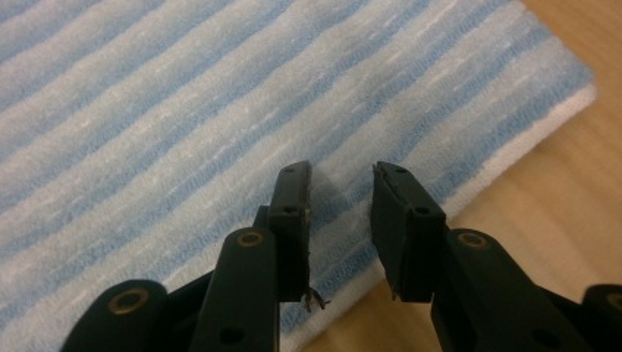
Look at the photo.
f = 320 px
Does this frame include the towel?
Yes
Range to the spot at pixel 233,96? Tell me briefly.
Relative to the camera, the spot at pixel 233,96 sits at a depth of 12.9 cm.
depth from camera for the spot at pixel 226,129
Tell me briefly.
The camera sees the spot at pixel 226,129 at a depth of 12.5 cm.
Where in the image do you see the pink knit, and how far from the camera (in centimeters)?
I don't see the pink knit anywhere in the frame.
